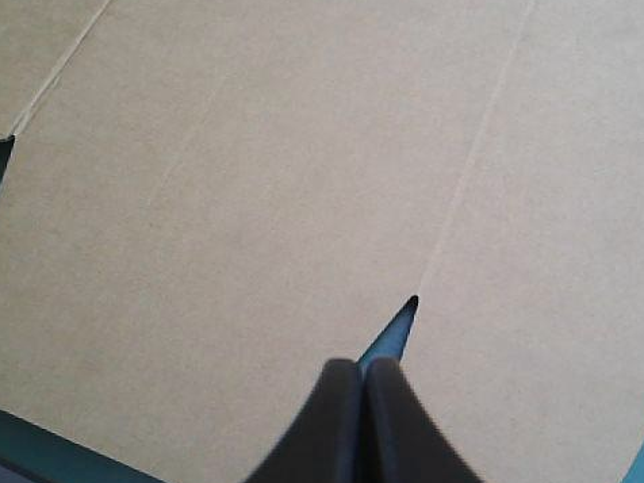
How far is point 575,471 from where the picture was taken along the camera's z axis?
254 millimetres

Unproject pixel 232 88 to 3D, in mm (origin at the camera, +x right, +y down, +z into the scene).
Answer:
(-41, -70, 309)

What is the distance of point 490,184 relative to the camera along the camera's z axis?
29.6 cm

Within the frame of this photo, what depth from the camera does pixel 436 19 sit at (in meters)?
0.326

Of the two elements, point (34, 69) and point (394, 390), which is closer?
point (394, 390)

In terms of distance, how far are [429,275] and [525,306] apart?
42 mm

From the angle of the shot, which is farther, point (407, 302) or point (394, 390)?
point (407, 302)

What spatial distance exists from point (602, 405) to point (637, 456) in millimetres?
23

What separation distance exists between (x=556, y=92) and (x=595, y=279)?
3.66 inches

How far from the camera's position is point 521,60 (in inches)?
12.58

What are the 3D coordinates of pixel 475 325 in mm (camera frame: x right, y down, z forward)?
(63, 34, 273)

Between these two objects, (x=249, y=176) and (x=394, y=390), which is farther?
(x=249, y=176)

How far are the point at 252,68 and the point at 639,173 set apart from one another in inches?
7.28

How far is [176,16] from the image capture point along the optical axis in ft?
1.057

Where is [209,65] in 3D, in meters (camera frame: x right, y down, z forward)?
(-0.052, -0.082, 0.313)

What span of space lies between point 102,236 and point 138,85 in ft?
0.242

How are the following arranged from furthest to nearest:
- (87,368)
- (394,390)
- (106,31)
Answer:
1. (106,31)
2. (87,368)
3. (394,390)

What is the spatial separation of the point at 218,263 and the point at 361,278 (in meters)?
0.060

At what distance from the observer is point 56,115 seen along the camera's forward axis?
0.301 m

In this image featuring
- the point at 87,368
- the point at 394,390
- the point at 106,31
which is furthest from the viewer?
the point at 106,31

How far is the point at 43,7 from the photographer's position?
0.322 meters

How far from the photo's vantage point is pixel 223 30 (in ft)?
1.051

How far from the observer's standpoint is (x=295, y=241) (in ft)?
0.929
